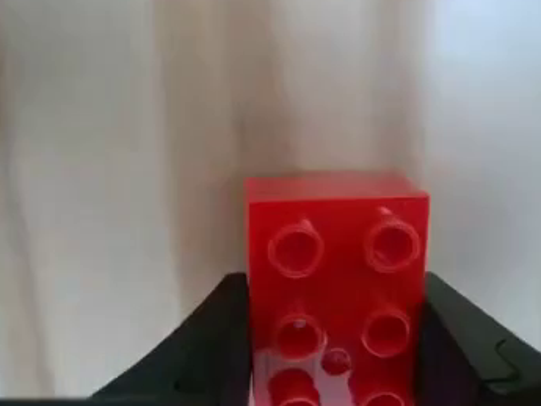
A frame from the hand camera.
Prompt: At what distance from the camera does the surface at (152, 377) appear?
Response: 0.063 metres

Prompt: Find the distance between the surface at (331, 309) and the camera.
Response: 0.090 metres

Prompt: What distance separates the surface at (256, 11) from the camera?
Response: 0.094 metres

